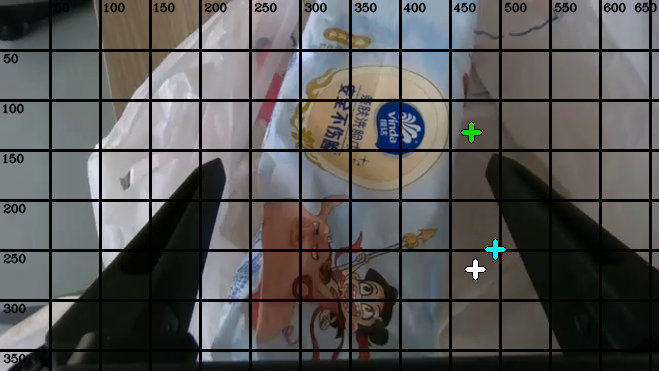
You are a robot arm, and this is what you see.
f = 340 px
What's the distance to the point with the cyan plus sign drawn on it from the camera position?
I'd estimate 21.0 cm.
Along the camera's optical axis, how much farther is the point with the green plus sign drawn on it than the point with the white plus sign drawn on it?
4.1 cm.
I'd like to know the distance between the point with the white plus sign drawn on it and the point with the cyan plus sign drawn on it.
~2.0 cm
